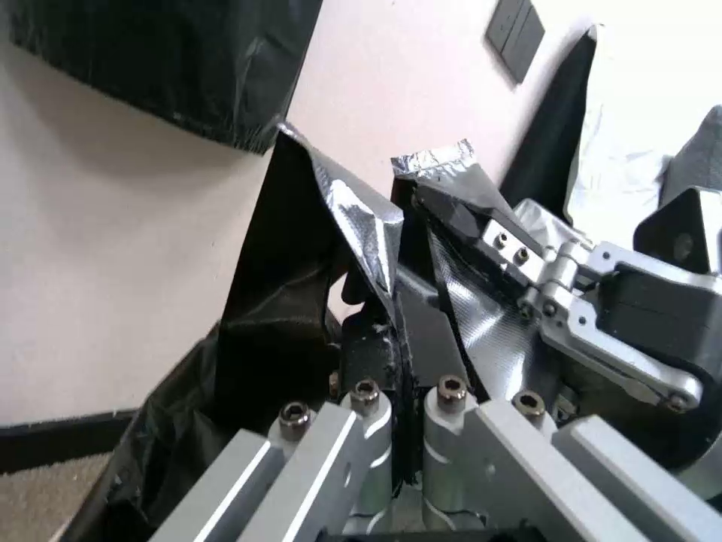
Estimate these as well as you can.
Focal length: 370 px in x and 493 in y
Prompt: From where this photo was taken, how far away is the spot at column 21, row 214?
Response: The spot at column 21, row 214 sits about 13.7 inches away.

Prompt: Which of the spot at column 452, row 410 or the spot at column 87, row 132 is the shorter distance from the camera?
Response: Looks like the spot at column 452, row 410.

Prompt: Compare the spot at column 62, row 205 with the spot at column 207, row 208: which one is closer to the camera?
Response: Closer: the spot at column 62, row 205

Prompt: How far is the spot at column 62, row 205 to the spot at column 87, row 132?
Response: About 2.5 inches.

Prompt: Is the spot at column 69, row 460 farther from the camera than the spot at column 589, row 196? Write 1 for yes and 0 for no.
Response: 0

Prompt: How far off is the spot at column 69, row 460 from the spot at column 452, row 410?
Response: 22.4 inches

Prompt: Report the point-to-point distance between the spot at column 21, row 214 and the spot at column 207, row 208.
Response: Roughly 7.0 inches.

